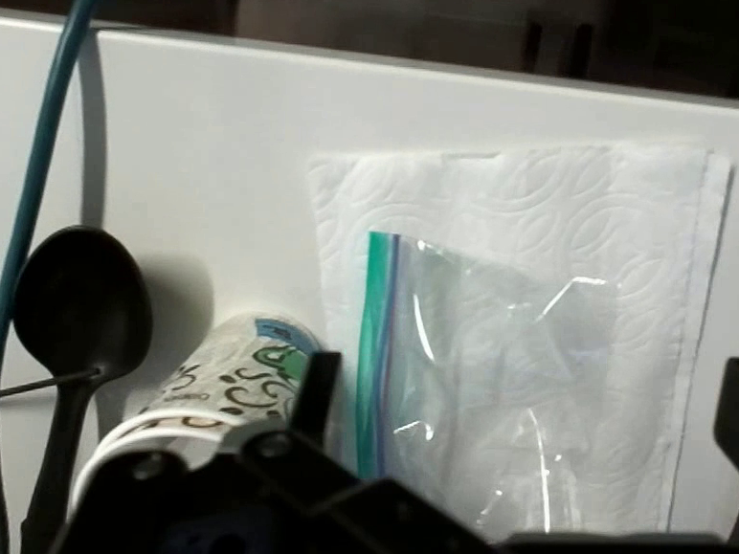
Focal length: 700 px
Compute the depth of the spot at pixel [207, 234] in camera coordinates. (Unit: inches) It's roughly 13.6 inches from the lens.
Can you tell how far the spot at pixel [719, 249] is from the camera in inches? It's roughly 12.8 inches from the lens.
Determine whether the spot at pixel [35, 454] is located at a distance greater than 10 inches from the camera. yes
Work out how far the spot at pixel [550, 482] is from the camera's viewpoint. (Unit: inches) 15.1 inches, roughly.
